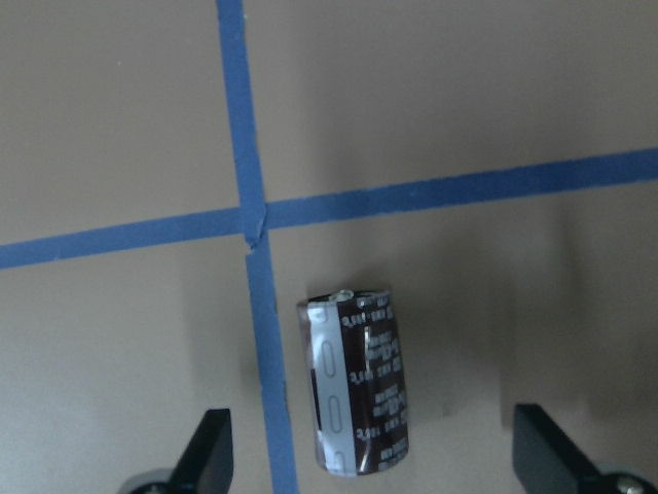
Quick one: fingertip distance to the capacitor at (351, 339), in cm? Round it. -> Something like 4 centimeters.
